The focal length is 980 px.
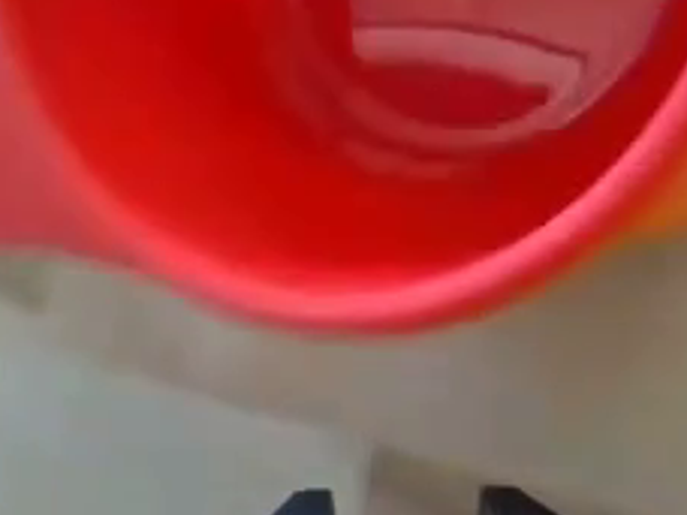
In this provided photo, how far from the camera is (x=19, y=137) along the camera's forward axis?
0.346ft

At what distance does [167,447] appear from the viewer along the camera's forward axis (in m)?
0.179

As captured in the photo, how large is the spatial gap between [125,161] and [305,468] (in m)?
0.078

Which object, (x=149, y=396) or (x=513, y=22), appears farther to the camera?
(x=149, y=396)

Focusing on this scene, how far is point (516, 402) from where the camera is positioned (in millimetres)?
148

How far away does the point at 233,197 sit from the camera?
110 millimetres

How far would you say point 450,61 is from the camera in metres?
0.131

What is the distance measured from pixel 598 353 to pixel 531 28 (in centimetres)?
4.7

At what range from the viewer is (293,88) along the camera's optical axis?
134mm

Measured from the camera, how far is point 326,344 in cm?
16.1

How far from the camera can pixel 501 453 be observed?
0.493 ft

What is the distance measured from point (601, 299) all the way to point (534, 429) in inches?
0.88

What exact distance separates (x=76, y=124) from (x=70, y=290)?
8.5cm

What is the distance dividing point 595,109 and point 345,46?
35 millimetres

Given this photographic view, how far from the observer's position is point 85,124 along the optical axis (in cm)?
10.6

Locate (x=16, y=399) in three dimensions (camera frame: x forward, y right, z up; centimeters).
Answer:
(19.4, -6.6, -2.9)

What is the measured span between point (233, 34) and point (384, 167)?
2.6 cm

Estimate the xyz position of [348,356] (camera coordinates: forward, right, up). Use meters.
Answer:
(0.160, 0.001, -0.017)

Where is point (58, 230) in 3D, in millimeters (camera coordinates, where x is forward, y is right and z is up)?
(106, -31, 3)
